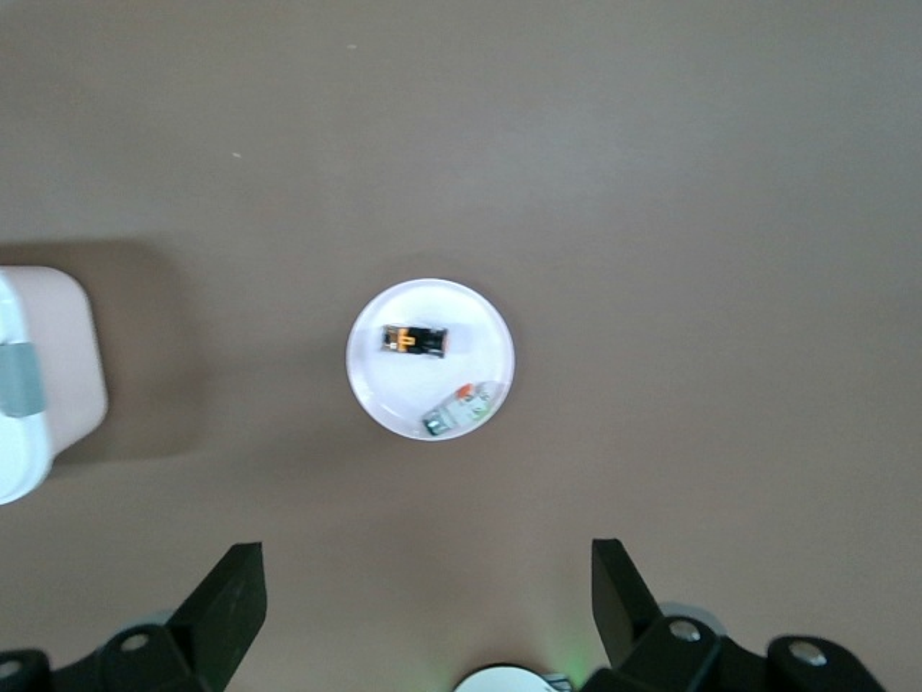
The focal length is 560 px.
The depth of the white box is 52.3 centimeters.
The small pink plate measures 19.0 centimeters across.
Measured from the camera, the orange switch is 60.1 centimeters away.
The small pink plate has a depth from the camera of 64.1 centimeters.
